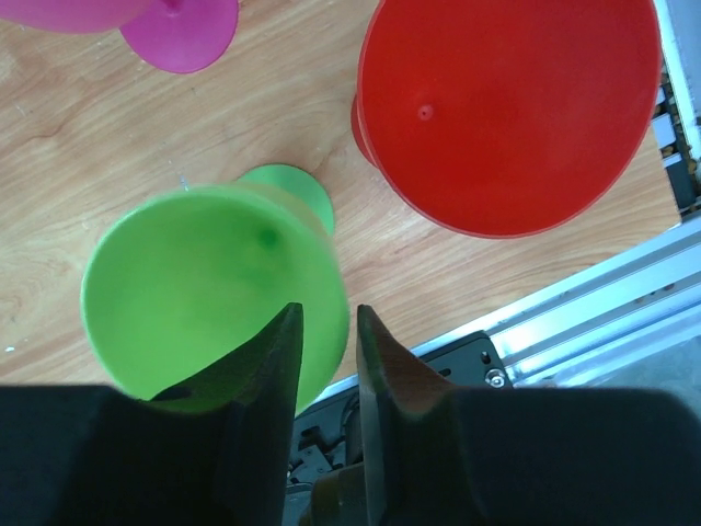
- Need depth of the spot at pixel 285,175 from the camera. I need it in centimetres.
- Close to 28.1 centimetres.
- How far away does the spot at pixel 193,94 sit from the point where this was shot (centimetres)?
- Estimated at 27.1 centimetres.
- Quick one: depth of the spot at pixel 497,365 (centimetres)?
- It's about 32.0 centimetres away.
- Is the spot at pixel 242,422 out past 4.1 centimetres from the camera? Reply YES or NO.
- YES
